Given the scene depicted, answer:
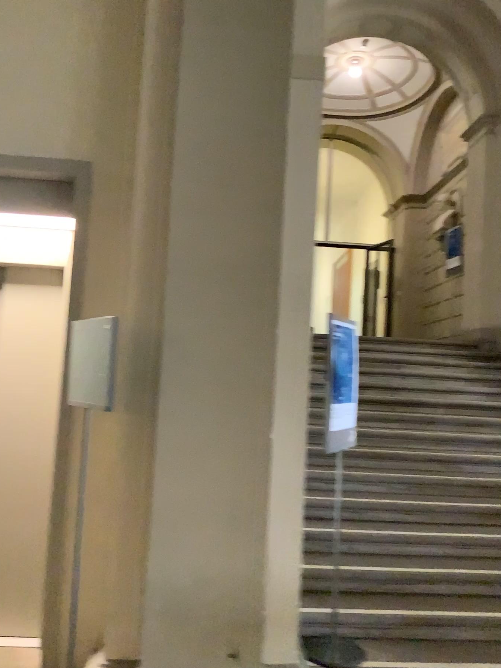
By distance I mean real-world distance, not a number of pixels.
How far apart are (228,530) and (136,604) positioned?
56 centimetres

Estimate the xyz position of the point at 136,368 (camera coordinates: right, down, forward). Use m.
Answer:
(-0.55, 0.17, 2.84)

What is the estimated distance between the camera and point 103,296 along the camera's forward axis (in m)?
3.10

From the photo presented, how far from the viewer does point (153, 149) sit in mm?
2921

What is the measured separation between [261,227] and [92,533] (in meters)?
1.75

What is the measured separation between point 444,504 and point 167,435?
275cm

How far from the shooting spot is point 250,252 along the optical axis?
276 cm

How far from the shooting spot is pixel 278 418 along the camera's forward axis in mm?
2755

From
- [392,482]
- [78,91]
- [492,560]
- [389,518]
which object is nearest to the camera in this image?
[78,91]

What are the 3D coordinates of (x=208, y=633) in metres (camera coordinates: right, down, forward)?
(-0.18, 1.32, 2.62)

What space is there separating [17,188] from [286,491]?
2.16 m

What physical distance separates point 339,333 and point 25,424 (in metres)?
1.95

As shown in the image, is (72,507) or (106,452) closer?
(72,507)

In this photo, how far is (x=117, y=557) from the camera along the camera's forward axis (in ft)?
9.22

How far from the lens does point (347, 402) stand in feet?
10.8

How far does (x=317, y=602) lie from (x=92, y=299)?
215 cm

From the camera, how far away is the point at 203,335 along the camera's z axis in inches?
107

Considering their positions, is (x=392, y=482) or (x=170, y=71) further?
(x=392, y=482)

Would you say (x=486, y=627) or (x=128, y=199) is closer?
(x=128, y=199)

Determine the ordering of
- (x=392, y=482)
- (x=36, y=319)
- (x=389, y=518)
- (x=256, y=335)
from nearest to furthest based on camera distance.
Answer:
(x=256, y=335) < (x=36, y=319) < (x=389, y=518) < (x=392, y=482)

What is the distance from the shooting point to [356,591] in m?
3.56

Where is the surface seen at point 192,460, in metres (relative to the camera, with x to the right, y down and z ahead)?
(-0.26, 0.57, 2.68)

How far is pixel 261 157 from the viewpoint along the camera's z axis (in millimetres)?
2794
